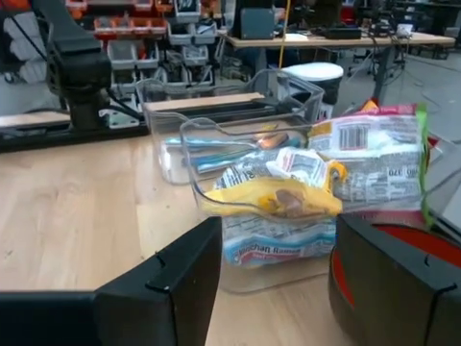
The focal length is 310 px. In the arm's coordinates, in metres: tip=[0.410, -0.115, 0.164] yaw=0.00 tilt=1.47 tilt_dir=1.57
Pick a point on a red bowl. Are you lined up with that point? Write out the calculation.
Red bowl: at (439, 248)
Spot straight below the gripper: below the image
Error right in the image ≈ 0.138 m
Error up in the image ≈ 0.100 m
Image right, in the arm's axes = (cos(yaw), sin(yaw)) = (cos(0.00), sin(0.00)) = (1.000, 0.000)
Image up, in the arm's axes = (-sin(yaw), cos(yaw)) = (0.000, 1.000)
Move = error right × image right + error up × image up = 0.138 × (1.000, 0.000) + 0.100 × (0.000, 1.000) = (0.138, 0.100) m
Goal = tip + move = (0.410, -0.115) + (0.138, 0.100) = (0.548, -0.015) m
Length of the move = √(0.138² + 0.100²) = 0.170 m
Lined up (within 0.02 m)? 0.170 ≥ 0.02, so no
